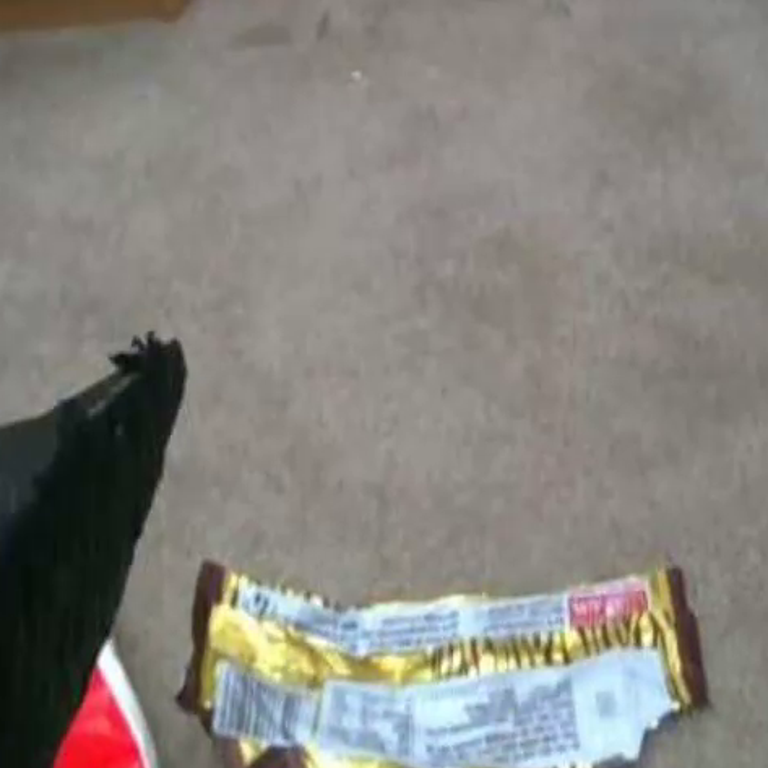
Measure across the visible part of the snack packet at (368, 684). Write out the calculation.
Physical size ~ 20.4 cm
Edge pixels: (186, 683), (705, 686)
Size in the image = sqrt((705 - 186)**2 + (686 - 683)**2) = 519 px
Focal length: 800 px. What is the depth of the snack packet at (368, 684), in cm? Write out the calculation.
Depth = focal length * physical size / size in the image = 800 * 20.4 / 519 = 31.4 cm
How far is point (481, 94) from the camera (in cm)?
69.6
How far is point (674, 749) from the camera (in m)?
0.306
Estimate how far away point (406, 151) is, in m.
0.641
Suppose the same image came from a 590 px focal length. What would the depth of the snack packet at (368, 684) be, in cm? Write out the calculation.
Depth = focal length * physical size / size in the image = 590 * 20.4 / 519 = 23.2 cm
